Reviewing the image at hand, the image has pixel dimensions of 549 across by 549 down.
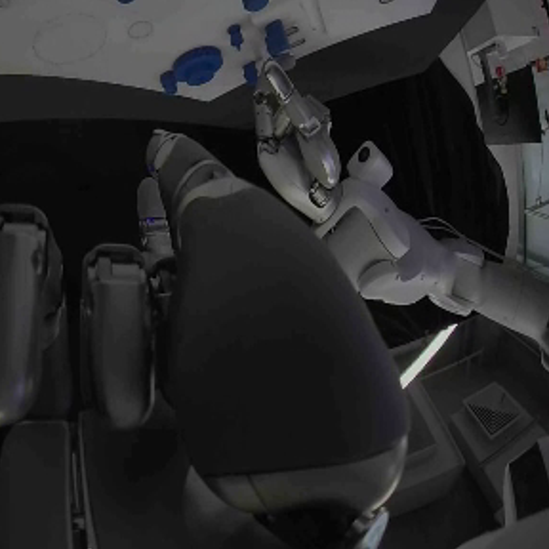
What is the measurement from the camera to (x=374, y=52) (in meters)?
0.39

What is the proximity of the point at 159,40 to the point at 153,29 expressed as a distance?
0.067ft

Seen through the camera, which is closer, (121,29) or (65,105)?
(121,29)

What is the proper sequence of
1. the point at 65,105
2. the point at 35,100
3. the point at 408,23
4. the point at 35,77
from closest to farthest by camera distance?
the point at 35,77
the point at 35,100
the point at 65,105
the point at 408,23

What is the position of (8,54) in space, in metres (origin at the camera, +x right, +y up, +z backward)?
(-0.192, 0.129, -0.087)

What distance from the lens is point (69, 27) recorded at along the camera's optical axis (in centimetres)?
10.7

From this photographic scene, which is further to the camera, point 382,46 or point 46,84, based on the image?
point 382,46

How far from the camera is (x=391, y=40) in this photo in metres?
0.35

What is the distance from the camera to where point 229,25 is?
0.20m

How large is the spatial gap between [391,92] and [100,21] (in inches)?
55.29

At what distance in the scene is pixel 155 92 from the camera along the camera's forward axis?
0.29 meters

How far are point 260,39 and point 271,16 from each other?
5.7cm

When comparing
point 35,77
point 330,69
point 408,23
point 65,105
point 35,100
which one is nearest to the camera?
point 35,77

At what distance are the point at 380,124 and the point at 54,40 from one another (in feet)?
4.40

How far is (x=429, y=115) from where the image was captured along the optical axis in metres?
1.20

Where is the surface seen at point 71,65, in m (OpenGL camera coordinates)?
(-0.179, 0.152, -0.147)

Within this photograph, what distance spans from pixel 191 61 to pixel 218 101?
225 millimetres

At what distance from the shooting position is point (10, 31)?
72mm

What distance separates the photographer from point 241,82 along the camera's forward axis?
14.69 inches

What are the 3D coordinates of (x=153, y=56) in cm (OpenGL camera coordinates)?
(-11.9, 18.3, -20.3)

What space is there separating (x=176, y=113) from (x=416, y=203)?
1252 millimetres

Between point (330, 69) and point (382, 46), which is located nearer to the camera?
point (382, 46)

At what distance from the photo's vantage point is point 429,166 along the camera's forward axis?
124.2 cm
